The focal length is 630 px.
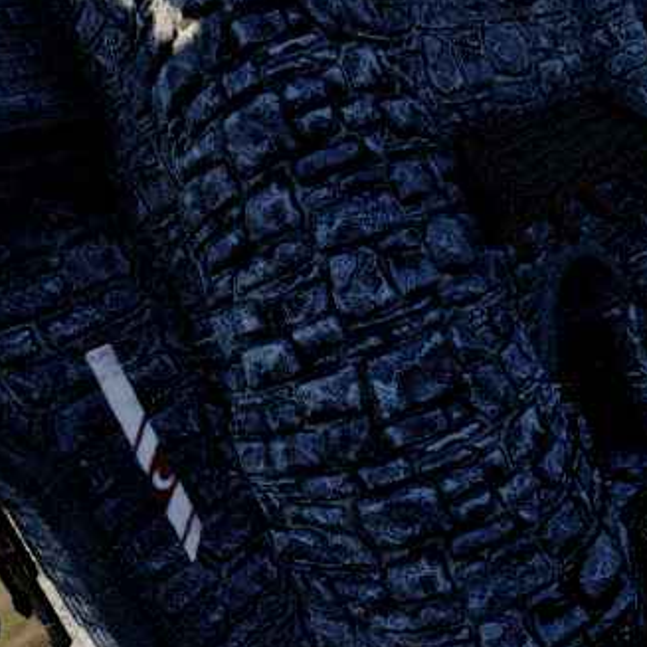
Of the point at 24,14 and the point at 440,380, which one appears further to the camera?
the point at 24,14

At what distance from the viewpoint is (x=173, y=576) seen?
27.6 feet

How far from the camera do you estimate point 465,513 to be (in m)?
6.26

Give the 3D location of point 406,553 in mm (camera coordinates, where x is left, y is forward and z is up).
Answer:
(-897, 6489, -2451)

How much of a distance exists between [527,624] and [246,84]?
20.7 feet

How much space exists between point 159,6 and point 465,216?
389 centimetres

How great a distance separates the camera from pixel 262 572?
9286 millimetres

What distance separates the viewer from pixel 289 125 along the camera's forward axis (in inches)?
253

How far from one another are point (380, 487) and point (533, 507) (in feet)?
5.51

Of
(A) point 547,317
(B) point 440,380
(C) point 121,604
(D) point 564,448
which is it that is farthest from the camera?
(A) point 547,317

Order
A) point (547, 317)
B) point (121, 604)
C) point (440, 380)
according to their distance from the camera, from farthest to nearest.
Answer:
1. point (547, 317)
2. point (121, 604)
3. point (440, 380)

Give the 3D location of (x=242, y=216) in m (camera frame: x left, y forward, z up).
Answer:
(0.81, 6.74, 1.07)

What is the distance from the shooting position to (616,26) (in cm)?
1191

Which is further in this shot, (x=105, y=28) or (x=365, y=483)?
(x=105, y=28)

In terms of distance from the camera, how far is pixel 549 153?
899 cm

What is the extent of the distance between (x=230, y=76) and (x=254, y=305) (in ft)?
7.41

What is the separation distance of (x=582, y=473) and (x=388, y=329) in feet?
10.9

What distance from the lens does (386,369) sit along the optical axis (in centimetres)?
624

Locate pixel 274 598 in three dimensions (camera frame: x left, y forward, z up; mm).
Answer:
(724, 9336, -4195)

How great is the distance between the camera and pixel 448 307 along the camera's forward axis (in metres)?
6.45

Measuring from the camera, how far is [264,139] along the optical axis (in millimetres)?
6458

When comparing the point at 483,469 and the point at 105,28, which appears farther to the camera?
the point at 105,28

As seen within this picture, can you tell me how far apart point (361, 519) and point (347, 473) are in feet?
1.85
